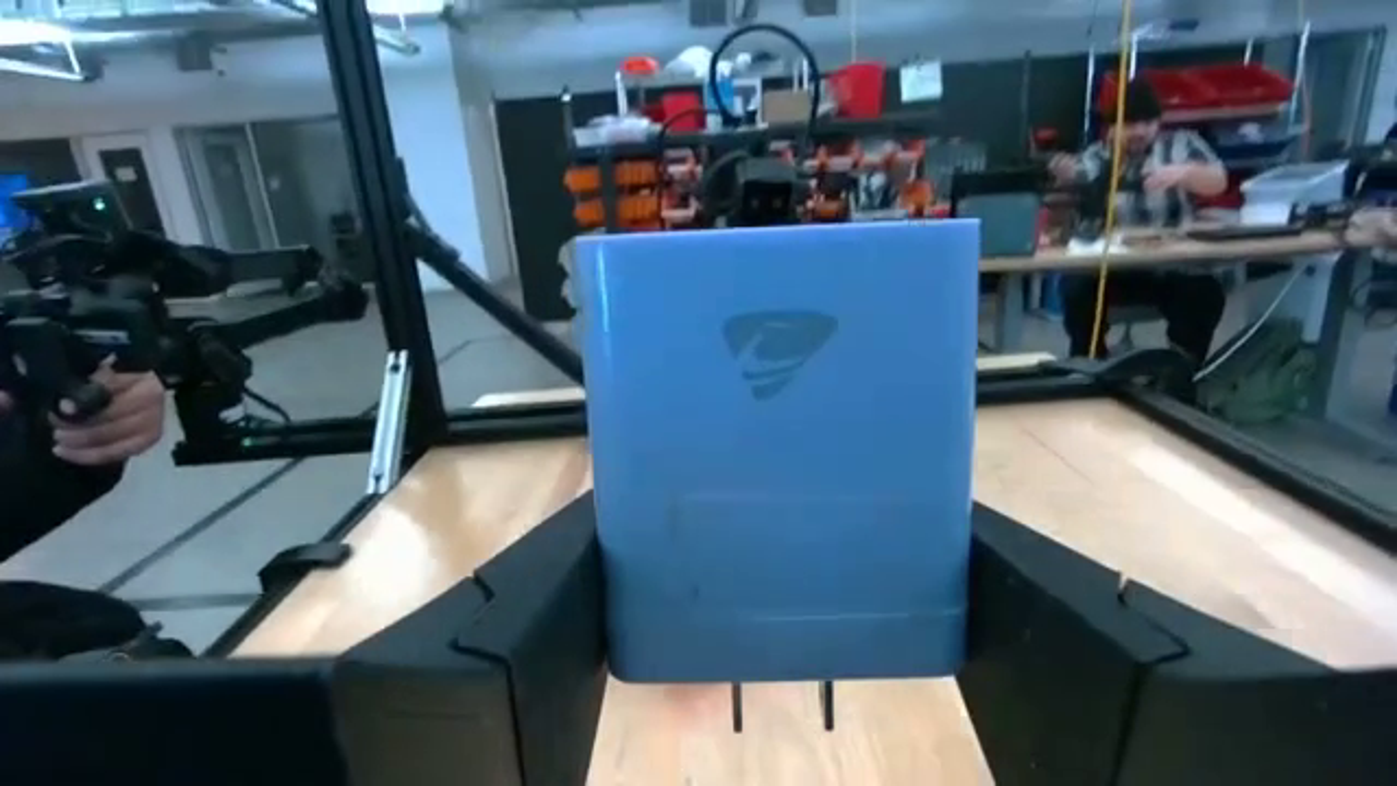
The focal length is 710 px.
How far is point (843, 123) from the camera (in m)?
2.118
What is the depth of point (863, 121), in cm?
211.3
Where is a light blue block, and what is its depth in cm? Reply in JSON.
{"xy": [786, 446], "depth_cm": 8.2}
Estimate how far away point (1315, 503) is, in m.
0.488
